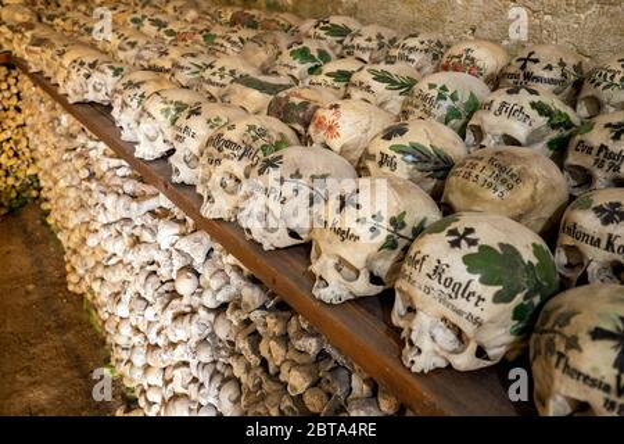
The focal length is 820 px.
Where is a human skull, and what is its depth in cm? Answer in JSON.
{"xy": [470, 292], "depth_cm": 88.3}
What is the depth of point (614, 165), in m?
0.997
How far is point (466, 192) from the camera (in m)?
1.006
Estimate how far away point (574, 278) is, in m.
0.966
